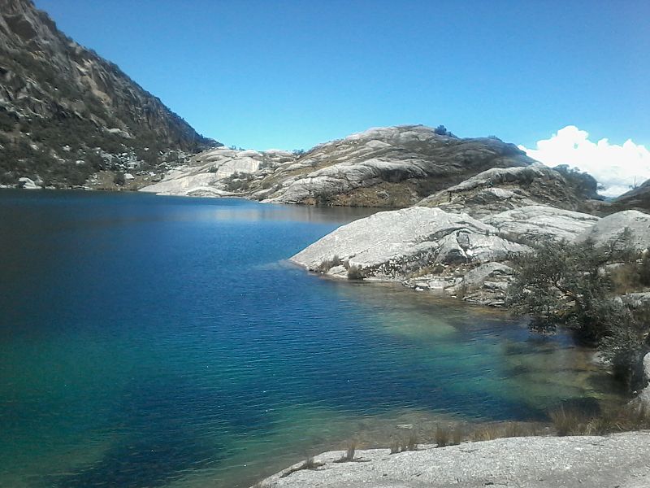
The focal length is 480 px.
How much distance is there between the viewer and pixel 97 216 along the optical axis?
218ft

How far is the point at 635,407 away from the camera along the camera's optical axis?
10969mm

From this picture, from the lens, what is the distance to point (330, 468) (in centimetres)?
974

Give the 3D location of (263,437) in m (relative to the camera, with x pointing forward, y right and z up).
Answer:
(12.17, -1.56, -4.93)

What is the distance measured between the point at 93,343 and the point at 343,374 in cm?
1019

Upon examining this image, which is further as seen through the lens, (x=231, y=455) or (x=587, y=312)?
(x=587, y=312)

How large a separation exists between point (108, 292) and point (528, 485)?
24.8 meters

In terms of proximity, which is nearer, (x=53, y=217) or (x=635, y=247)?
(x=635, y=247)

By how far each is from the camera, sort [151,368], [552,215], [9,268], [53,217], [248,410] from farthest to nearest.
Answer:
[53,217] > [552,215] > [9,268] > [151,368] > [248,410]

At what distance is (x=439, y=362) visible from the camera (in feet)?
58.3

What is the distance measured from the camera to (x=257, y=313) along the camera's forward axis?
79.0ft

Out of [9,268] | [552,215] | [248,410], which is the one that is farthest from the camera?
[552,215]

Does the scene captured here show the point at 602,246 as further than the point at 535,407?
Yes

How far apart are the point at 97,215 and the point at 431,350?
61.1 meters

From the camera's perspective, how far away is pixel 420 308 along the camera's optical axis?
25703mm

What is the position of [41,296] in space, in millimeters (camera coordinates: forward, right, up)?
(25344, -15001, -2776)

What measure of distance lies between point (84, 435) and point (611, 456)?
39.0 ft

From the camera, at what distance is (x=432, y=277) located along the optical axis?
31.4 metres

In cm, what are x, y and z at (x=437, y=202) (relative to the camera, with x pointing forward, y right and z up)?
(7381, 1736, 646)

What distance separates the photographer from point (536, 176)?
75.7 metres

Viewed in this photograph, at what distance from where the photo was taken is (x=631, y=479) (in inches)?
308

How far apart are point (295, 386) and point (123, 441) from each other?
5.34 metres

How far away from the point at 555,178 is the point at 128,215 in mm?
67382
